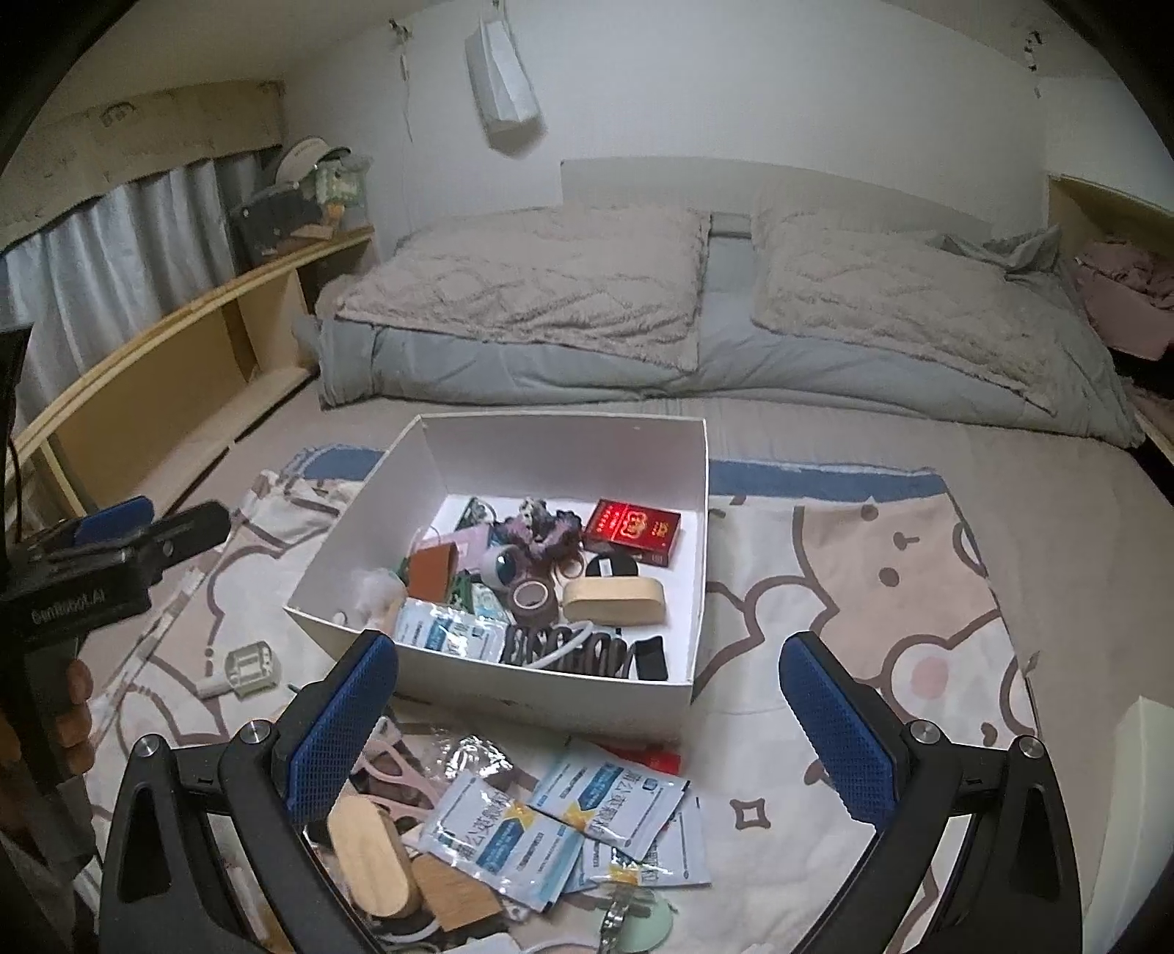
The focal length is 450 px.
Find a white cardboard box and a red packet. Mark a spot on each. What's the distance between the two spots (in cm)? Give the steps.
White cardboard box: at (500, 456), depth ≈ 48.4 cm
Red packet: at (633, 530), depth ≈ 44.1 cm
Gap across the image ≈ 16.1 cm
Depth gap = 48.4 - 44.1 = 4.3 cm
Distance = √(gap across the image² + depth gap²) = √(16.1² + 4.3²) = 16.7 cm
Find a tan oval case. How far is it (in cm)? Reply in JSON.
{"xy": [615, 599], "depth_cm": 36.3}
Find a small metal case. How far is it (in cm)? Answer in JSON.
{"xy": [250, 668], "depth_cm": 34.6}
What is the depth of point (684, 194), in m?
0.86
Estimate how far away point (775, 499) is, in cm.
46.6
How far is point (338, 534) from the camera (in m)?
0.36
